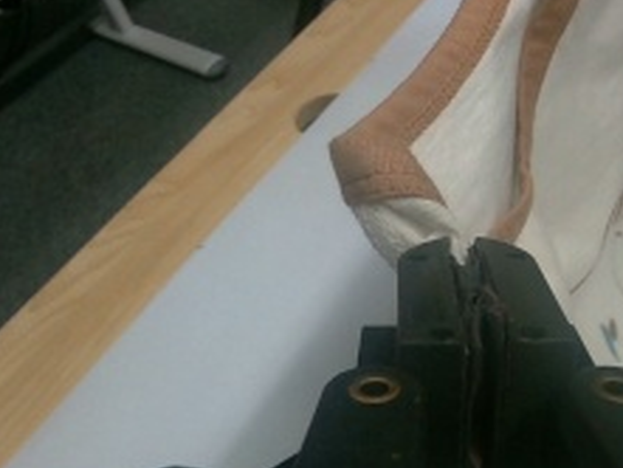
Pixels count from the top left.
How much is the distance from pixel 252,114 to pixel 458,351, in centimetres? ~44.7cm
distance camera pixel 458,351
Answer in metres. I'd say 0.078m.
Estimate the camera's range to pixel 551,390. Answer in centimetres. Pixel 551,390 sits about 7.5cm away.
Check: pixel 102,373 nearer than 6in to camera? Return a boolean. false
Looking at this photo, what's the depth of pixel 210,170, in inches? 18.8in or so.
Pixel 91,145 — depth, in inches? It's 63.2in away.
